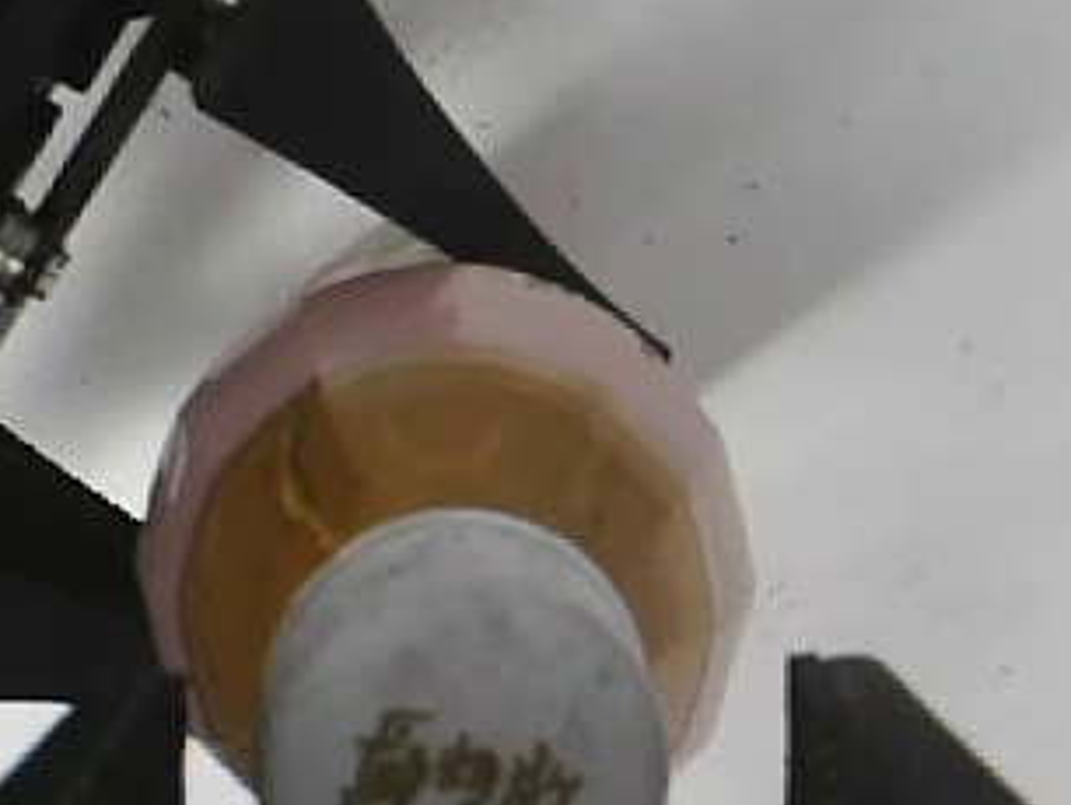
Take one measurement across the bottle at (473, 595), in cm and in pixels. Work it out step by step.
Actual size ≈ 5.6 cm
Opposite edges: (215, 750), (720, 448)
Apparent size = √((720 − 215)² + (750 − 448)²) = 588 px
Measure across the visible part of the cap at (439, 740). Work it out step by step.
Actual size ≈ 2.7 cm
Opposite edges: (264, 740), (666, 740)
Apparent size = 666 − 264 = 402 px
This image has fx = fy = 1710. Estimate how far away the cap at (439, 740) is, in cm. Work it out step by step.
Depth = focal length × actual size / apparent size = 1710 × 2.7 / 402 = 11.5 cm
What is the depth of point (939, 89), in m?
0.327
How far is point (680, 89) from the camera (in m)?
0.327
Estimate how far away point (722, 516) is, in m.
0.167
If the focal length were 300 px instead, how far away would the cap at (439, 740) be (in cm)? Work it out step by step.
Depth = focal length × actual size / apparent size = 300 × 2.7 / 402 = 2.0 cm
